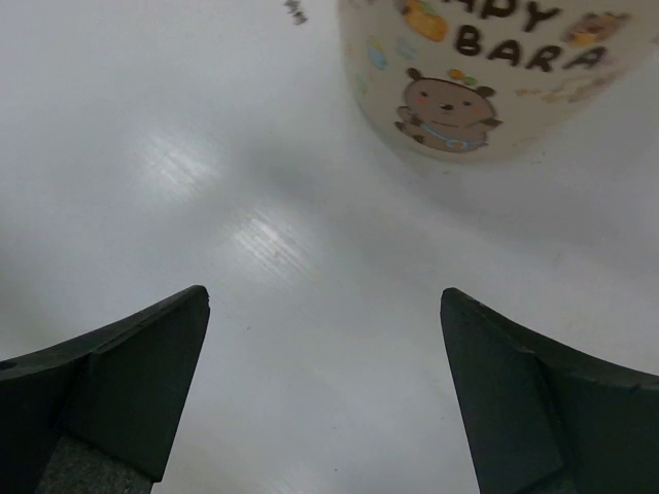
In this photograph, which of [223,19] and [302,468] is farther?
[223,19]

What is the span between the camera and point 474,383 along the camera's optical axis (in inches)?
4.42

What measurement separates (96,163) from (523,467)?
370mm

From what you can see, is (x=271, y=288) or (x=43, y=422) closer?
(x=43, y=422)

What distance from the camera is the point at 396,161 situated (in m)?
0.346

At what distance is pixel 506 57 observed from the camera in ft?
0.635

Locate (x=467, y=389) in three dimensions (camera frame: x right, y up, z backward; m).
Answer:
(0.038, -0.043, -0.118)

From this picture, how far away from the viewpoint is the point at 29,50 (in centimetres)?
35.6

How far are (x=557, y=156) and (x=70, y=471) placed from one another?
0.386m

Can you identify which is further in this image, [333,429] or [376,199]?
[376,199]

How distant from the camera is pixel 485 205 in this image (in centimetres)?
34.1

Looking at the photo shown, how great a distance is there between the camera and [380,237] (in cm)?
33.3

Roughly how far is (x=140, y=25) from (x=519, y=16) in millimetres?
339

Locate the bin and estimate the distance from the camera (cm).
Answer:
(485,83), 21.8 cm

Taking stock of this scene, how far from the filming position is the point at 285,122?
0.350 m

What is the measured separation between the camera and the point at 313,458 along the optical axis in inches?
11.80

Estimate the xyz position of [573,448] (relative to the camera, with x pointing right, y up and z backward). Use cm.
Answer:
(3.8, -3.3, -6.5)

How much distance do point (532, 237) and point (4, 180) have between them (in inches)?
17.45
